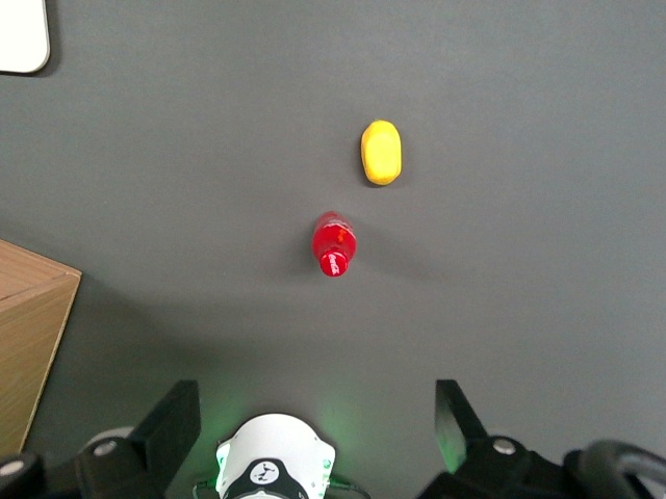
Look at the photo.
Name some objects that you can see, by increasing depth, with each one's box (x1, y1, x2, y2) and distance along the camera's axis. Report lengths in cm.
1. red bottle: [312, 211, 357, 277]; 41.5 cm
2. wooden box: [0, 240, 81, 456]; 48.2 cm
3. yellow oval object: [361, 120, 402, 185]; 50.9 cm

